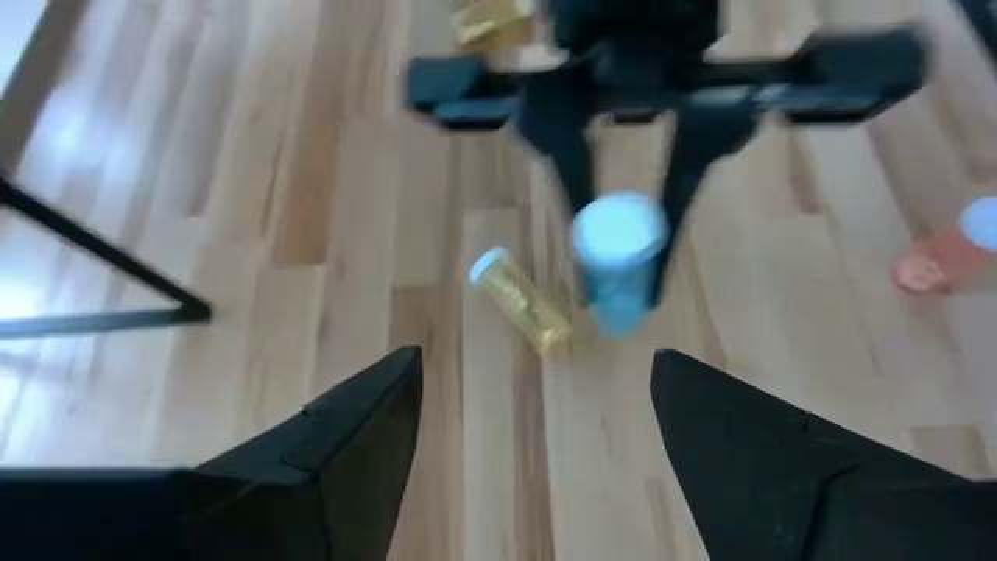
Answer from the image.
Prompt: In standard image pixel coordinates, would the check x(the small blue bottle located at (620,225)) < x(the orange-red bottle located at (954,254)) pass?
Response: yes

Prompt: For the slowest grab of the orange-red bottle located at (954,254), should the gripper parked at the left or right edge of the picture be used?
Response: left

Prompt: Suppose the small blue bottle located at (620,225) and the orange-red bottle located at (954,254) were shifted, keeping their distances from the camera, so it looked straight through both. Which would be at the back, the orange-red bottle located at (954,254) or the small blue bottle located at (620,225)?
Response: the orange-red bottle

